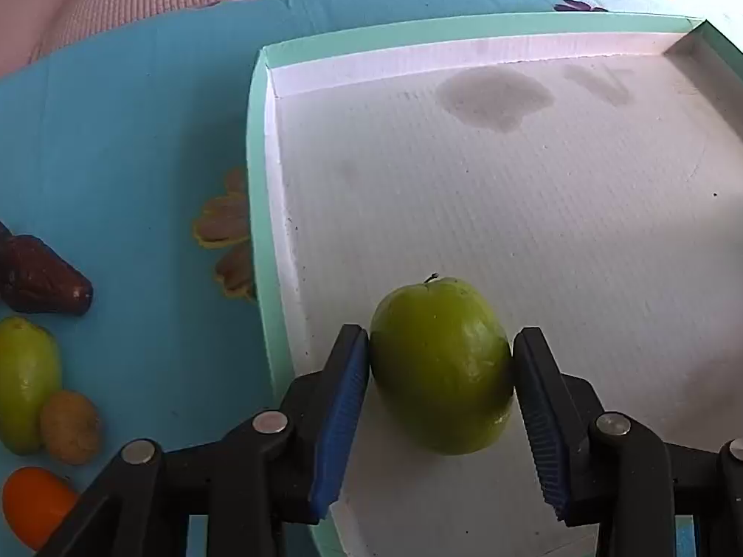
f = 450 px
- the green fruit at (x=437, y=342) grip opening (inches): 1.4
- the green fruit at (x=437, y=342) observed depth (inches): 4.2
